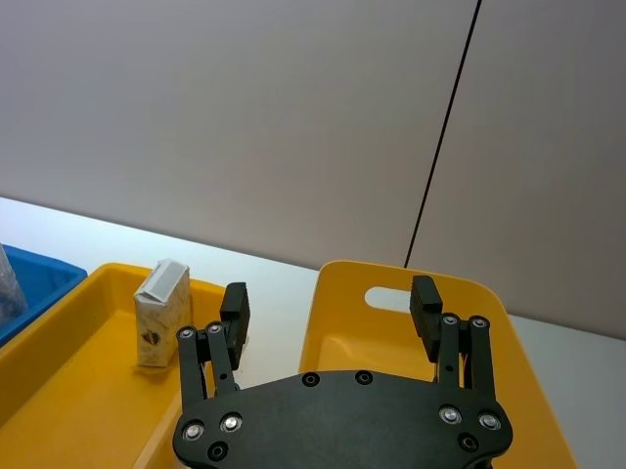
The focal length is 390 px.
depth reading for the spot at 22,163: 653 mm
depth reading for the spot at 249,357: 458 mm
depth reading for the spot at 295,168: 552 mm
